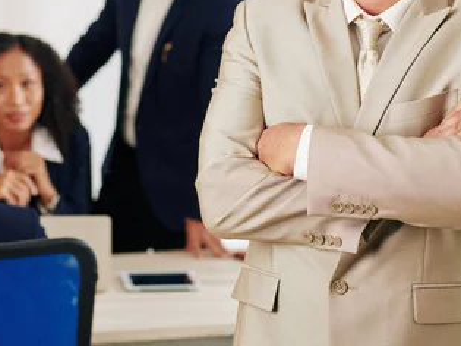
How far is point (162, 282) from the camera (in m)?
3.391
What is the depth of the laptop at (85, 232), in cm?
337.3
